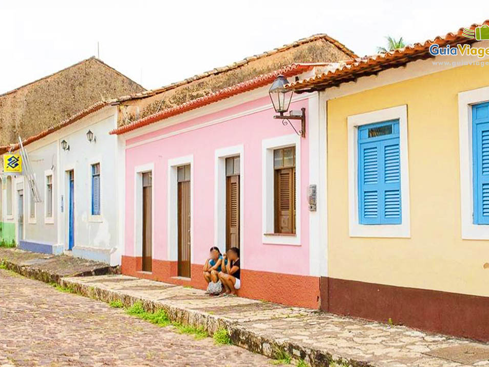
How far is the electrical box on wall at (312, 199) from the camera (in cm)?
964.1
